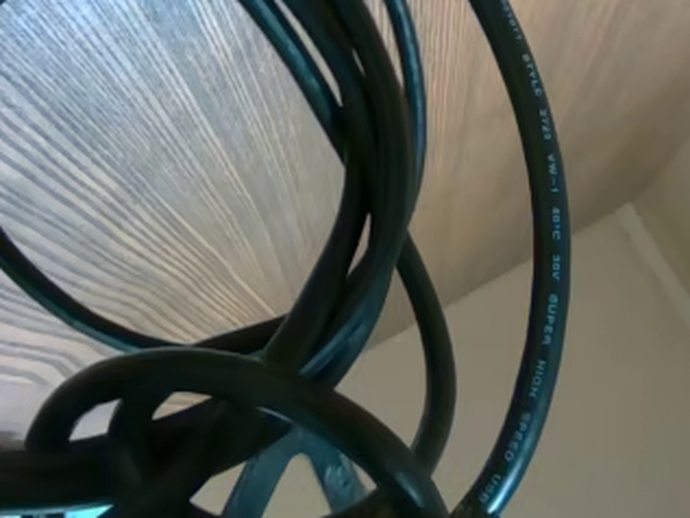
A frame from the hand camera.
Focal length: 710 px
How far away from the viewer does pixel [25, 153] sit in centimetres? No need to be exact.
27 cm
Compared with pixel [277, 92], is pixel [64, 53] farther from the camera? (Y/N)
N
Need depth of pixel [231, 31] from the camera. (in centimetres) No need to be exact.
26 cm
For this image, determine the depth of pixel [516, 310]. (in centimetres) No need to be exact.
97 cm
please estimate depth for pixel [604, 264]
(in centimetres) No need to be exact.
97 cm
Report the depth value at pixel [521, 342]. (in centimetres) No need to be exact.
95 cm
